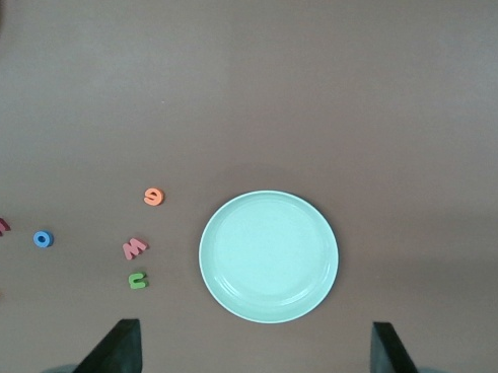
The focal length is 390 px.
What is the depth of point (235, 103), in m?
0.55
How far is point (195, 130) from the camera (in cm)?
55.4
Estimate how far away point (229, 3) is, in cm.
52.3
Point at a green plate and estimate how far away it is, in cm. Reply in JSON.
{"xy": [269, 257], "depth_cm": 57.8}
